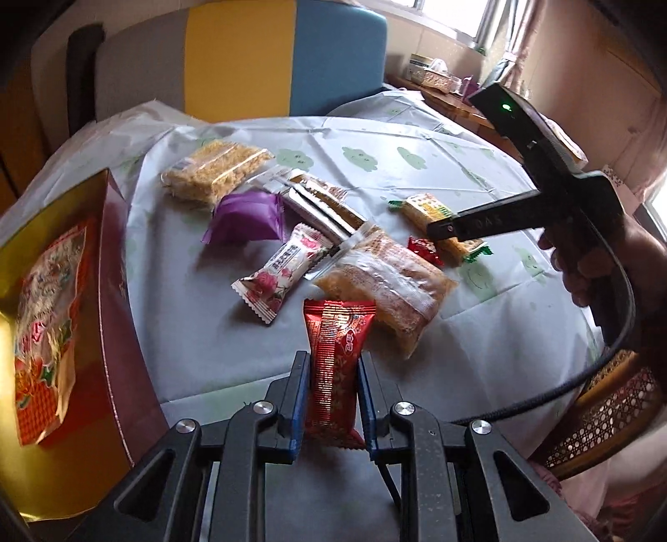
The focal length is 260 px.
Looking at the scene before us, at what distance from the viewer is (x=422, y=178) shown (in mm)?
315

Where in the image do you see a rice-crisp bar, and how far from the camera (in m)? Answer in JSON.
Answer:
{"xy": [217, 171], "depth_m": 0.209}

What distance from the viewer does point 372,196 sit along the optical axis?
26.2 cm

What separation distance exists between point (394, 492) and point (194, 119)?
94.2cm

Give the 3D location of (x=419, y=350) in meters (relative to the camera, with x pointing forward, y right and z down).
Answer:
(0.165, 0.060, 0.040)

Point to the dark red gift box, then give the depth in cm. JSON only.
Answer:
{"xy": [115, 300], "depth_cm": 11.1}

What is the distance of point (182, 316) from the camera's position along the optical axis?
0.488 feet

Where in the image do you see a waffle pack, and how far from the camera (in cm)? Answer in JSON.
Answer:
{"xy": [388, 288], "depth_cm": 16.1}

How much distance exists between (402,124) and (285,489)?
0.87 m

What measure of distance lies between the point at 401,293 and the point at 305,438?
0.10m

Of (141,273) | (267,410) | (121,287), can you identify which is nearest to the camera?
(267,410)

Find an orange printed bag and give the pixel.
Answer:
(46, 334)

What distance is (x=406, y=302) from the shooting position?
15.5 cm

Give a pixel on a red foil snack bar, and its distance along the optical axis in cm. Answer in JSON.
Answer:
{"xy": [336, 359], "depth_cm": 11.0}

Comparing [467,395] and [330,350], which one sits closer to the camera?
[330,350]

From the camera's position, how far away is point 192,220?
197 millimetres

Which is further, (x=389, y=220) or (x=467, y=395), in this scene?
(x=389, y=220)

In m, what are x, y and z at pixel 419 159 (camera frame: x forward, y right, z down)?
(0.353, 0.140, -0.210)

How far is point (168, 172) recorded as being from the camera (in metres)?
0.20

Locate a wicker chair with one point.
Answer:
(605, 405)

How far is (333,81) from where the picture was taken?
2.310ft

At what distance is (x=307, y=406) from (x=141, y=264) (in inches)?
6.95

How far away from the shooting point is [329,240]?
7.83 inches
